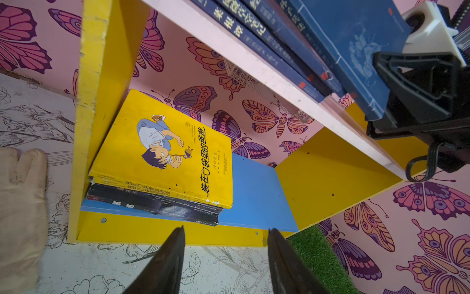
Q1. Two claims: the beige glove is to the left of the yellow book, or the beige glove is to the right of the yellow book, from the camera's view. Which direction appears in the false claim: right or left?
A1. right

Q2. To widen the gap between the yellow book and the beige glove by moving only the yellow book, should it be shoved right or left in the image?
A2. right

